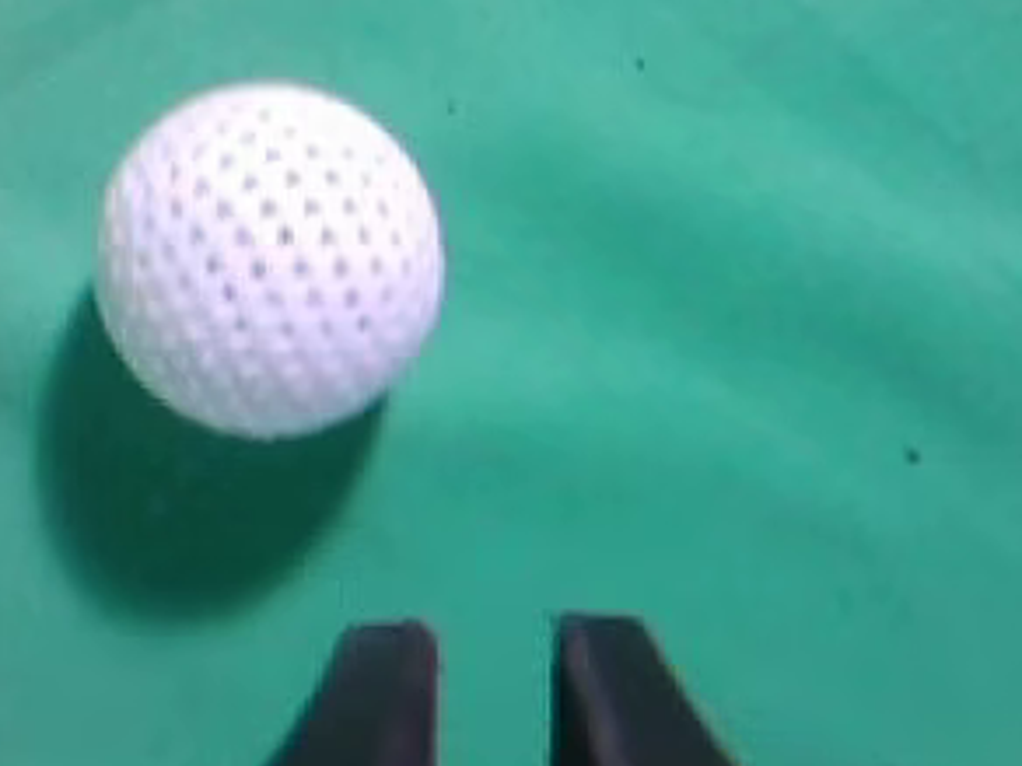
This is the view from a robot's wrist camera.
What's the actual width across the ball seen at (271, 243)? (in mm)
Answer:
about 39 millimetres
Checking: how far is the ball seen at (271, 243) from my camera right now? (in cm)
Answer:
about 18.2 centimetres
